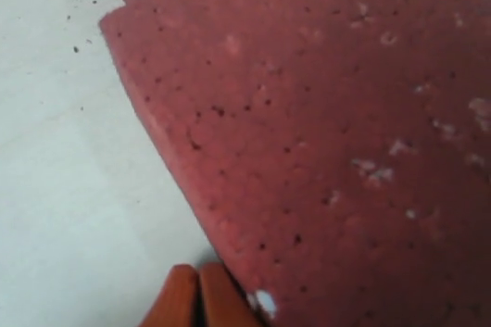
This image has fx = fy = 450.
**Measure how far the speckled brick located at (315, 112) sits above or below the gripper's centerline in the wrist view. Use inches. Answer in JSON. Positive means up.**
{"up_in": 2.0}

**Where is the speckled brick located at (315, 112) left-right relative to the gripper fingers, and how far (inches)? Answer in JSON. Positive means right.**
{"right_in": 1.0}

